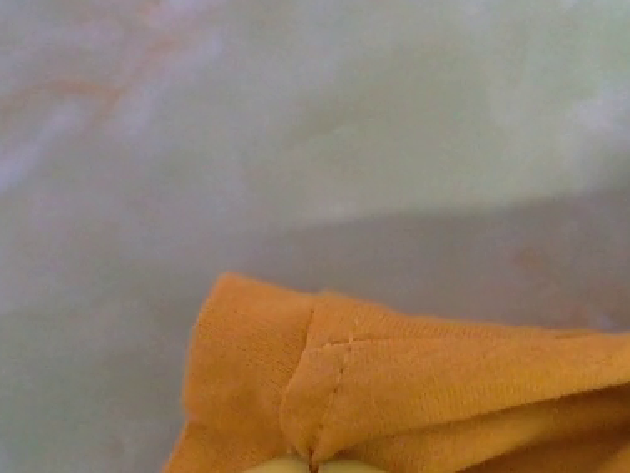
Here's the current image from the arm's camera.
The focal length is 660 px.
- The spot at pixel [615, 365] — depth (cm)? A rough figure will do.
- 9 cm.
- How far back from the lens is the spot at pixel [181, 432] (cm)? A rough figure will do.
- 10 cm.
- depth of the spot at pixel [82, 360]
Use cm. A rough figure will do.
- 10 cm.
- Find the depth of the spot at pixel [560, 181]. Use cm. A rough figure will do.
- 10 cm.
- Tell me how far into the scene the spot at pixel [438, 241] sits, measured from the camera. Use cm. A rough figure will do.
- 10 cm.
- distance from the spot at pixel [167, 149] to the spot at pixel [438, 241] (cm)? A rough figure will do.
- 4 cm.
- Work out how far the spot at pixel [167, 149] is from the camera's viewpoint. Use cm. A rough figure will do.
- 10 cm.
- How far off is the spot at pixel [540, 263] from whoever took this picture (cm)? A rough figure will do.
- 10 cm.
